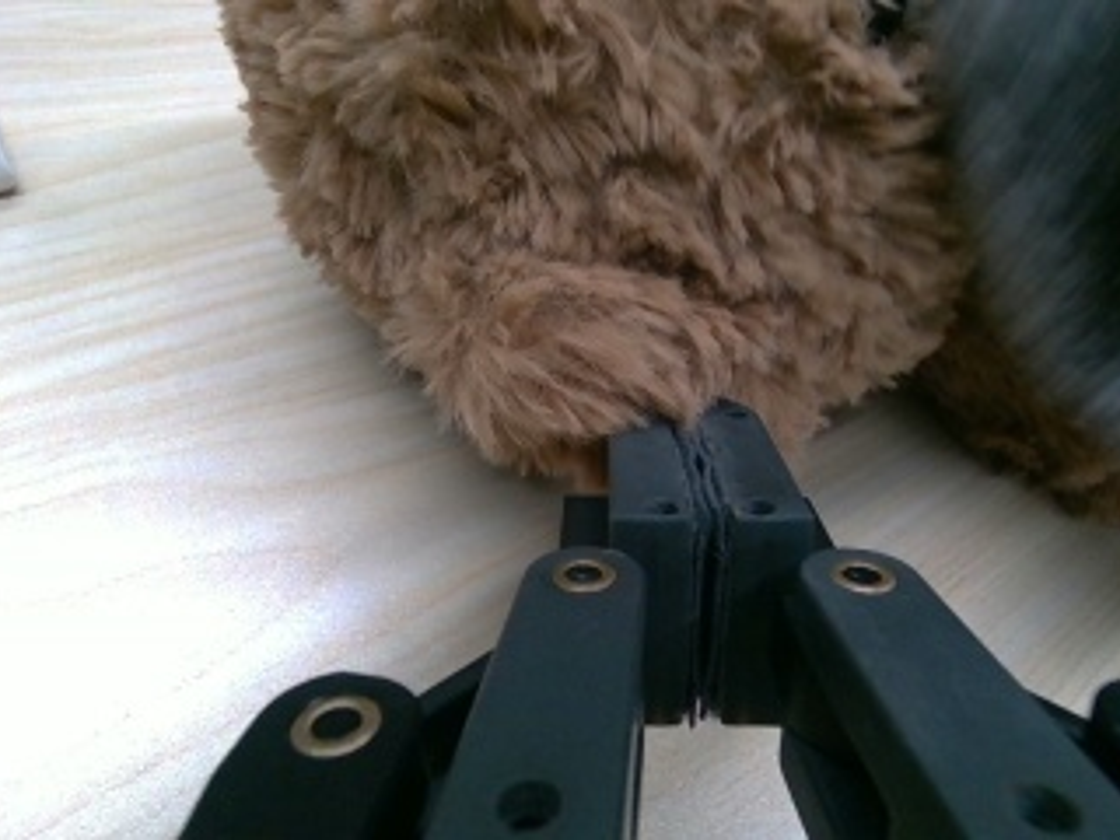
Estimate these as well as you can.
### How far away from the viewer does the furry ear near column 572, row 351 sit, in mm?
About 93 millimetres.

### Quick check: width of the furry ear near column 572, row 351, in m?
About 0.026 metres.

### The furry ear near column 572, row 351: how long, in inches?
About 1.9 inches.

